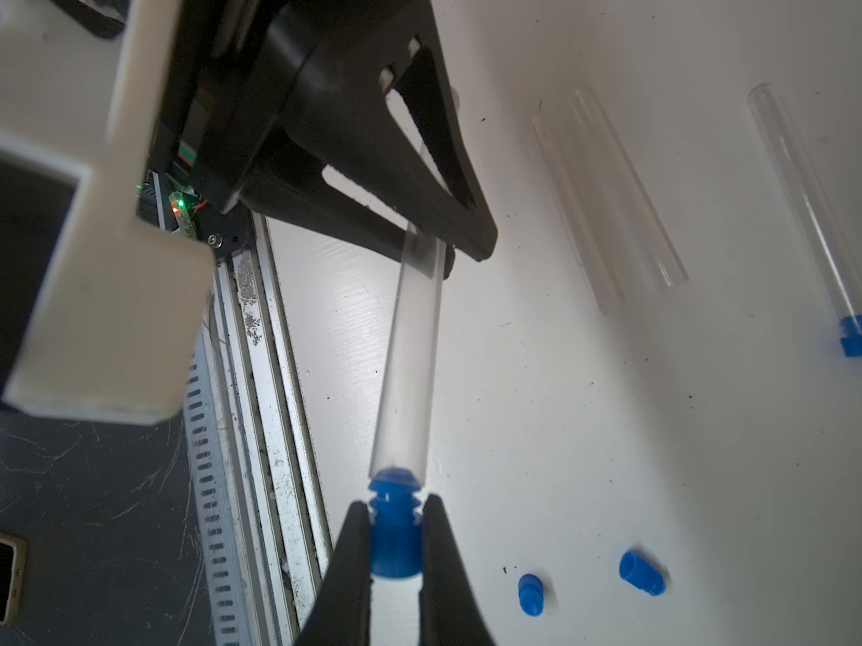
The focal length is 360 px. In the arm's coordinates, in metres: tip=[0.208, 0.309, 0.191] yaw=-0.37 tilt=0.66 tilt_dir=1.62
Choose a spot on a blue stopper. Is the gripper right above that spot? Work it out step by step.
Blue stopper: at (396, 545)
Where the gripper would land: (387, 523)
Error right in the image ~ 0.005 m
Error up in the image ~ 0.000 m
Image right, in the arm's axes = (cos(yaw), sin(yaw)) = (cos(-0.37), sin(-0.37)) = (0.932, -0.362)
Image up, in the arm's axes = (-sin(yaw), cos(yaw)) = (0.362, 0.932)
Move = error right * image right + error up * image up = 0.005 * (0.932, -0.362) + 0.000 * (0.362, 0.932) = (0.005, -0.002) m
Target = tip + move = (0.208, 0.309) + (0.005, -0.002) = (0.213, 0.307) m
Distance to move = sqrt(0.005**2 + (-0.002)**2) = 0.005 m
Lined up (within 0.02 m)? 0.005 < 0.02, so yes
